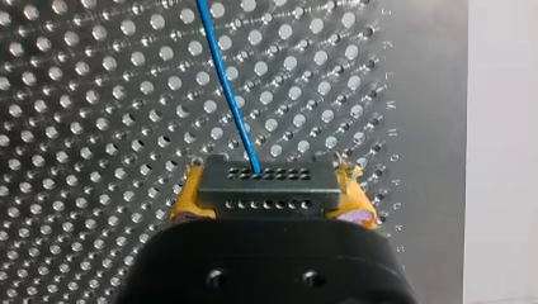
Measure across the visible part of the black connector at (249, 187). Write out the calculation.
Physical size ≈ 4.5 cm
Edges: (199, 185), (341, 193)
Size in the image = √((341 − 199)² + (193 − 185)²) = 142 px
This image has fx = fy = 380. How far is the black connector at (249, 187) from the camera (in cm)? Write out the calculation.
Distance from the camera = focal length × physical size / size in the image = 380 × 4.5 / 142 = 12.0 cm
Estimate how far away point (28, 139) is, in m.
0.286
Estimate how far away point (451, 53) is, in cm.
24.5
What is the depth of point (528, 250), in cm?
30.5
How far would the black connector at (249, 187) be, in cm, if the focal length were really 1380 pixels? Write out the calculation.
Distance from the camera = focal length × physical size / size in the image = 1380 × 4.5 / 142 = 43.7 cm
